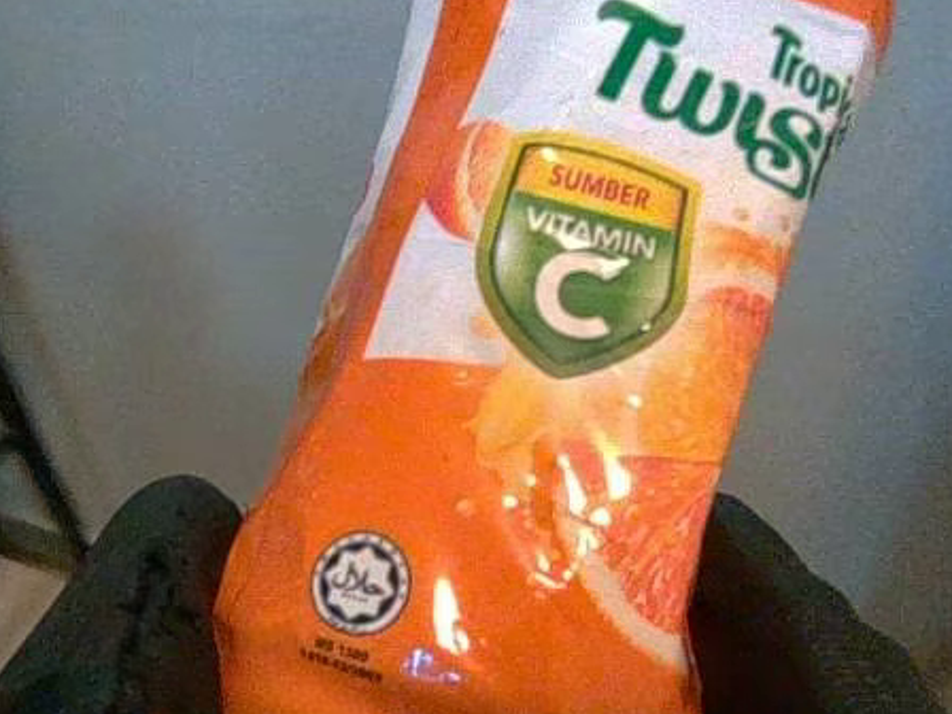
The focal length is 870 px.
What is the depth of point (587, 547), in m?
0.071
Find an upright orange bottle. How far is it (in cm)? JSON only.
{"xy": [534, 430], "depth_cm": 7.3}
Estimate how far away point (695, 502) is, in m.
0.074
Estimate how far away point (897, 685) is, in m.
0.063
